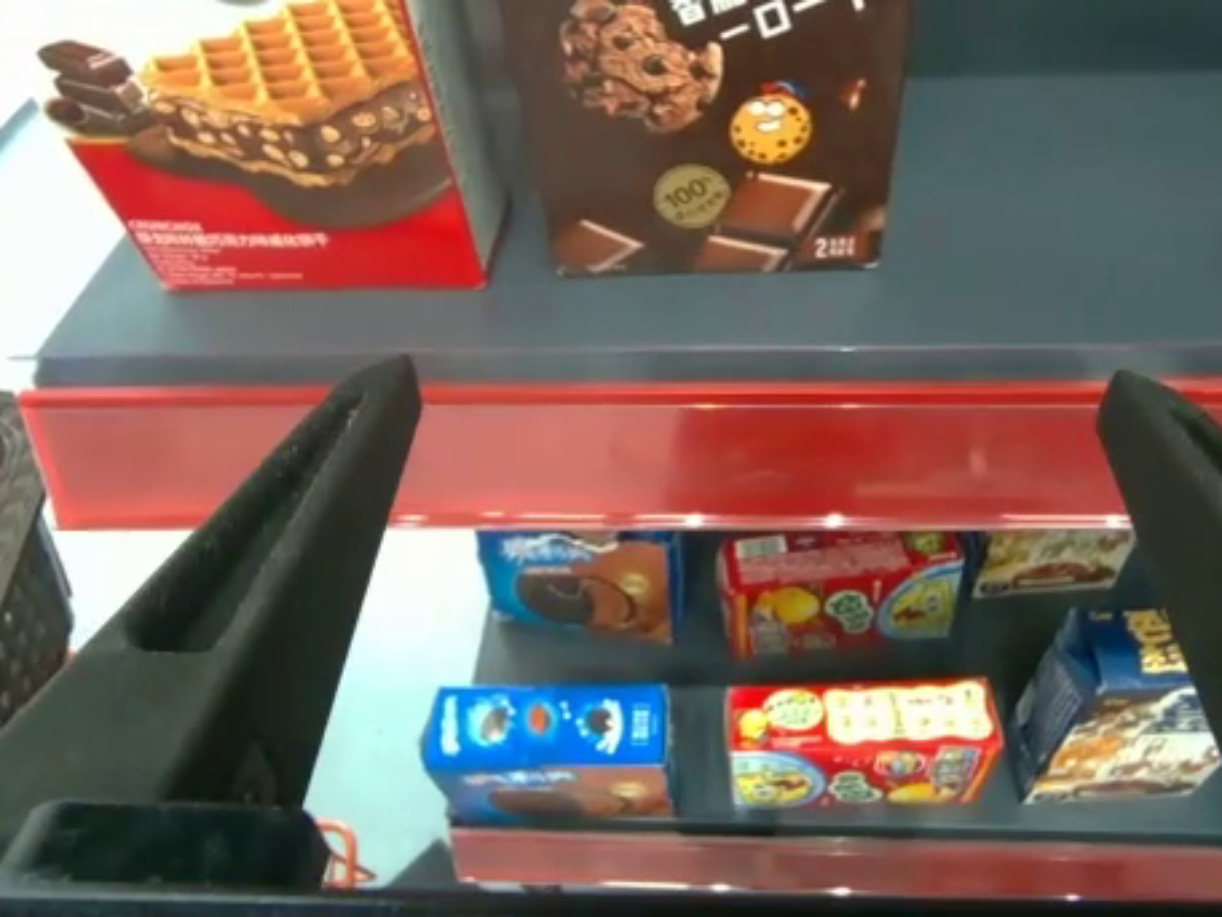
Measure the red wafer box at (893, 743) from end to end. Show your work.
Actual size ≈ 13.8 cm
Endpoints: (730, 748), (1001, 740)
Size in the image = √((1001 - 730)² + (748 - 740)²) = 271 px
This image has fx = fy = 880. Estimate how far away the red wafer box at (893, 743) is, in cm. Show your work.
Distance = focal length × actual size / size in the image = 880 × 13.8 / 271 = 44.8 cm
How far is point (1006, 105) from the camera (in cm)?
27.3
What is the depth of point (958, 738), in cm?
44.8
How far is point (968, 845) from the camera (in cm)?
48.0
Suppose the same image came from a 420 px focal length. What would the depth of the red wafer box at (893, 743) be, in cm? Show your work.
Distance = focal length × actual size / size in the image = 420 × 13.8 / 271 = 21.4 cm
